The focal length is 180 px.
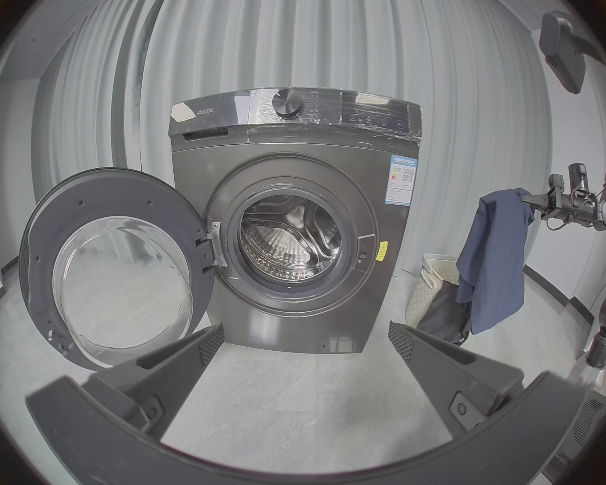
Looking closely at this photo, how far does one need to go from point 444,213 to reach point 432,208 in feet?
0.523

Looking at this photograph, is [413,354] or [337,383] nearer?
[413,354]

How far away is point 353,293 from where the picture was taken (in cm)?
48.3

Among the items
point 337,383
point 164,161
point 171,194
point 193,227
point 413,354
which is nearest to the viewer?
point 413,354

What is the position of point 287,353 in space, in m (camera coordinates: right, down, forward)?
(-0.063, 0.444, 0.631)

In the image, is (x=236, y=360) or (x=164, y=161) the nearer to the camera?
(x=236, y=360)

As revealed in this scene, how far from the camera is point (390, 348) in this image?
0.642m

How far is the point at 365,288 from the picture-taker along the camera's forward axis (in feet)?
1.553

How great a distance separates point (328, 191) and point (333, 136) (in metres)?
0.118

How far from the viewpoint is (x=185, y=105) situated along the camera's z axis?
29.2 centimetres

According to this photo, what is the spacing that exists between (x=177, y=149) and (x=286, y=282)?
0.488m

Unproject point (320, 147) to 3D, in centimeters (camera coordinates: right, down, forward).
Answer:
(3.5, -19.3, 32.9)

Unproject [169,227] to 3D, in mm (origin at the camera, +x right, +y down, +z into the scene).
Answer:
(-275, -29, 308)

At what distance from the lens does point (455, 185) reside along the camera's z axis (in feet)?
2.890

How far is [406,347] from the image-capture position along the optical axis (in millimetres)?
75

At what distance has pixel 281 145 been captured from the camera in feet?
1.082

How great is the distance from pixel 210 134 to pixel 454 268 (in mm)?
1083

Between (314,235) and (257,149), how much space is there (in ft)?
1.469

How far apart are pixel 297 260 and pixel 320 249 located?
111mm

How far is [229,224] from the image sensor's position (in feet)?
1.363

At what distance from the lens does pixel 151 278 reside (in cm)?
28.0

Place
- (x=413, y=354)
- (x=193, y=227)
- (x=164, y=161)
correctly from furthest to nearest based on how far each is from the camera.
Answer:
(x=164, y=161) > (x=193, y=227) > (x=413, y=354)

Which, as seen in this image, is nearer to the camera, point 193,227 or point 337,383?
point 193,227
